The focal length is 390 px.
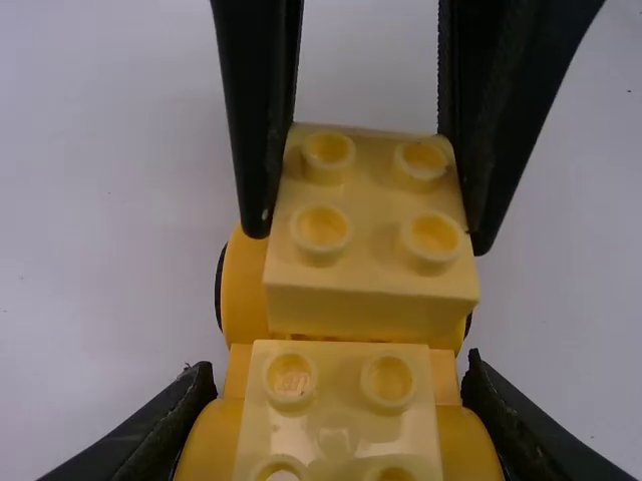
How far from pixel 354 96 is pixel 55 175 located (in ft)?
0.415

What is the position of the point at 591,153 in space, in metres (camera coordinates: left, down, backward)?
(-0.107, -0.037, -0.158)

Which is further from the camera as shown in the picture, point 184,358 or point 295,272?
point 184,358

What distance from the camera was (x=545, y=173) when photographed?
0.496ft

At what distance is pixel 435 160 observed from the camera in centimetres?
7.0

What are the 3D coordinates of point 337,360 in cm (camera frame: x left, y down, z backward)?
(-0.1, 1.9, -6.5)

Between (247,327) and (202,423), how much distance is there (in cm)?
2.2

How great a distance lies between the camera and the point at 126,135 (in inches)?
6.35

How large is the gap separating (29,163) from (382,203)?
0.505 feet

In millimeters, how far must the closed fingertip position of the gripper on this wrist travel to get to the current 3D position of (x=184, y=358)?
43

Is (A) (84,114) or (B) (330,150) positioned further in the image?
(A) (84,114)

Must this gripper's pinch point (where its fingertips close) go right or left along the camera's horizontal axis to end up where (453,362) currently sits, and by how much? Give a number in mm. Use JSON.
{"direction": "right", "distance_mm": 24}

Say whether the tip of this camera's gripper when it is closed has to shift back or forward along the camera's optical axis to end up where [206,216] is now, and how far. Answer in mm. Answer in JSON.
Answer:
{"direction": "forward", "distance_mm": 43}

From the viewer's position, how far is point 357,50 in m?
0.201

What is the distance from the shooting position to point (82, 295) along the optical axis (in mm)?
119

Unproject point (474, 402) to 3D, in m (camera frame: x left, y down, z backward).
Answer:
(-0.030, 0.033, -0.081)

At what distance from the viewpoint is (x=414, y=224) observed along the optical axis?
0.062m

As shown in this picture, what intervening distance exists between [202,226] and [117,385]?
55 millimetres

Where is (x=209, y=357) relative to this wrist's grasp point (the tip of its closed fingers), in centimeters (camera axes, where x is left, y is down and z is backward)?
(3.4, -0.3, -1.4)

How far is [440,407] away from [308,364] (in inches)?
1.05

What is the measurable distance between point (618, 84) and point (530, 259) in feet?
0.403

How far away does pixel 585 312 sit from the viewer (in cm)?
11.8

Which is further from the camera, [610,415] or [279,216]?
[610,415]

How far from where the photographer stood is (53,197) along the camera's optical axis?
14.1 cm

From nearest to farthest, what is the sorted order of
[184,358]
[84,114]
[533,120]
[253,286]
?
[533,120]
[253,286]
[184,358]
[84,114]

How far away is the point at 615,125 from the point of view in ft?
0.553

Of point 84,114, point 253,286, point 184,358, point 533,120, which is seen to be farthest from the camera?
point 84,114
